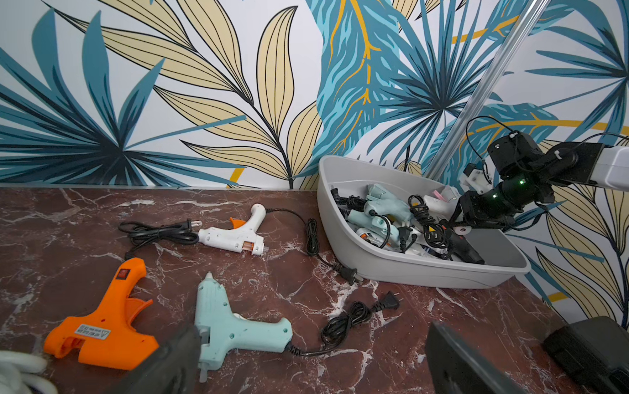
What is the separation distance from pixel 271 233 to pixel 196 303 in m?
0.188

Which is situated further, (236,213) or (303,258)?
(236,213)

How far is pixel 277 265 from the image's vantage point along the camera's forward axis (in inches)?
15.94

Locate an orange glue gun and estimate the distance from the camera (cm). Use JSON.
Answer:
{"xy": [108, 327], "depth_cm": 24.2}

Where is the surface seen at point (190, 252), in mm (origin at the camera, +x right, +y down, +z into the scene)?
(-192, 81, 368)

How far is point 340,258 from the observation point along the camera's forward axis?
443mm

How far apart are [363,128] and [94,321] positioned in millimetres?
611

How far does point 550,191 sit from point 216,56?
2.062ft

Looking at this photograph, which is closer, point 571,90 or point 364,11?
point 364,11

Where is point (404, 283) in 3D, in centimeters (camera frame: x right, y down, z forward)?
(16.9, 15.2, 45.3)

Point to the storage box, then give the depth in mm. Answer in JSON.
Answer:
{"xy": [414, 273], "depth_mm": 431}

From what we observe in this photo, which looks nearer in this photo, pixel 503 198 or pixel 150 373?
pixel 150 373

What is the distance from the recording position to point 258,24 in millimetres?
411

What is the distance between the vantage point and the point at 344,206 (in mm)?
601

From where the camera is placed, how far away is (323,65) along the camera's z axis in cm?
50.1

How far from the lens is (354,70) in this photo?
539 millimetres

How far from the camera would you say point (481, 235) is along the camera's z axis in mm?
638

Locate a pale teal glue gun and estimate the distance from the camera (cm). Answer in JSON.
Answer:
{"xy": [230, 327], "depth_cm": 27.8}

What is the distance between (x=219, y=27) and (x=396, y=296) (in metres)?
0.529

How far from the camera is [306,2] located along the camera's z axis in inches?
16.71
